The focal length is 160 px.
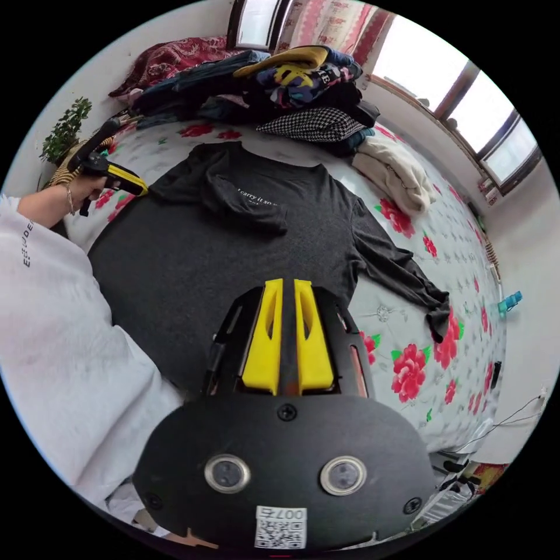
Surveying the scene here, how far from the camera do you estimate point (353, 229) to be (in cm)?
37.2

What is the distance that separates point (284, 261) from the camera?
0.32 meters

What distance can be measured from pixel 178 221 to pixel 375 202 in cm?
56.9

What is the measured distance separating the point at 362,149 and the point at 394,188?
0.19 meters

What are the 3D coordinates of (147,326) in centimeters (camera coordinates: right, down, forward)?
(-24.6, 7.8, 23.7)

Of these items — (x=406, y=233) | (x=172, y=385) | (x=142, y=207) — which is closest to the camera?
(x=172, y=385)

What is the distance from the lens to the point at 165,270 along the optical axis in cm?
26.8

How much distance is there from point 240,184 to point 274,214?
0.13 m

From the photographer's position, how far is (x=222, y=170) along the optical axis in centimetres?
35.9

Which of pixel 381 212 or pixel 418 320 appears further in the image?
pixel 381 212

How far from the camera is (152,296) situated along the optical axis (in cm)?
25.2

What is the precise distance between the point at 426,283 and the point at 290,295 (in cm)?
41.3

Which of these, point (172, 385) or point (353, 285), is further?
point (353, 285)

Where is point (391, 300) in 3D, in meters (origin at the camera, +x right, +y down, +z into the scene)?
(0.269, 0.038, 0.346)

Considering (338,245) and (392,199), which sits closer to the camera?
(338,245)

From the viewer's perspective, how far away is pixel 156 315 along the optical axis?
0.24 m

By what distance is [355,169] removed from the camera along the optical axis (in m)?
0.49

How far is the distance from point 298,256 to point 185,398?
355 mm

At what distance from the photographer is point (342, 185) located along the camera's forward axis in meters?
0.42

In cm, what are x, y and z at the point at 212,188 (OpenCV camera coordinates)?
(-14.6, -20.4, 29.7)

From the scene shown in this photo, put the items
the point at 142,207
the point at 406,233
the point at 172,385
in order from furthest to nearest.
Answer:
the point at 406,233
the point at 142,207
the point at 172,385

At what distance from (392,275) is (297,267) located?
24.9cm

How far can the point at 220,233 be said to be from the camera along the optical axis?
1.012ft
